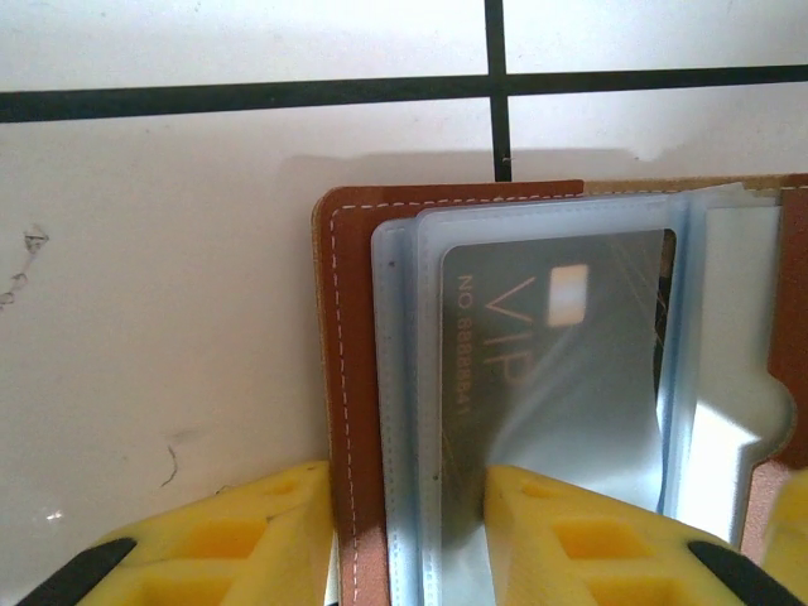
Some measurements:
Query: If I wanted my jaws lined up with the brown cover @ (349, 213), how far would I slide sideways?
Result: 1.0 cm to the left
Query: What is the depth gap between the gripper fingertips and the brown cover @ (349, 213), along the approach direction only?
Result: 1.0 cm
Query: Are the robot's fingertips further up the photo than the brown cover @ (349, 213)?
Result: no
